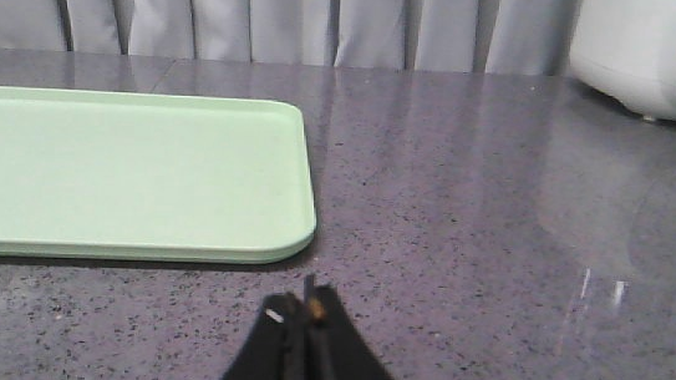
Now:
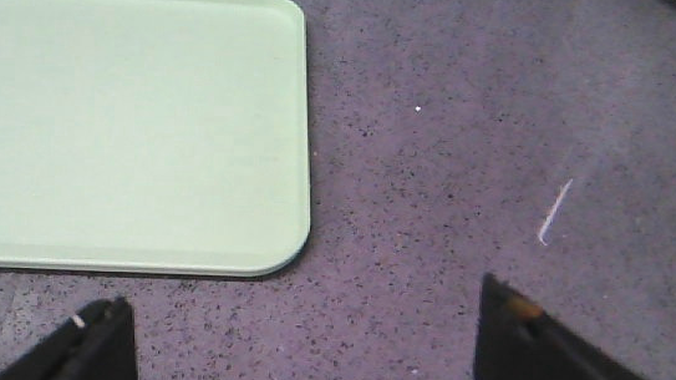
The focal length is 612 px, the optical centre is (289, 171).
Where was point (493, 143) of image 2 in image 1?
[489, 190]
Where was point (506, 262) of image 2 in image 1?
[518, 262]
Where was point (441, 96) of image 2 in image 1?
[433, 163]
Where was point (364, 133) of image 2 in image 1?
[363, 183]
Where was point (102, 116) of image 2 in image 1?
[113, 169]
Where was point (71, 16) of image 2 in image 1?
[90, 116]
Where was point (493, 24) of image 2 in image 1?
[473, 126]
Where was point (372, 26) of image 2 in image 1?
[364, 126]
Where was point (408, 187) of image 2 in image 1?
[411, 215]
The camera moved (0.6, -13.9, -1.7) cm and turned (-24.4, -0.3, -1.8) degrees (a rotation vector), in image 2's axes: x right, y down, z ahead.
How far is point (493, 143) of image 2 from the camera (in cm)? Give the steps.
Same point in image 1: (489, 190)
Lens distortion: small
Corrected for the turn = (489, 190) rotated by (24.4, 0.3, 1.8) degrees = (512, -77)
Shift in y = -77 - 143 = -220 px
Pixels from centre = -77 - 171 = -248 px
Depth = (focal length * move down - pixels from centre * move ahead) / shift = (612 * (-13.9) - (-248) * (-1.7)) / (-220) = (-8506.8 - 421.6) / (-220) = -8928.4 / (-220) = 40.6 cm
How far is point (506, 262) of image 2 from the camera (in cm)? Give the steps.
Same point in image 1: (518, 262)
Lens distortion: small
Corrected for the turn = (518, 262) rotated by (24.4, 0.3, 1.8) degrees = (529, 4)
Shift in y = 4 - 262 = -258 px
Pixels from centre = 4 - 171 = -167 px
Depth = (focal length * move down - pixels from centre * move ahead) / shift = (612 * (-13.9) - (-167) * (-1.7)) / (-258) = (-8506.8 - 283.9) / (-258) = -8790.7 / (-258) = 34.1 cm
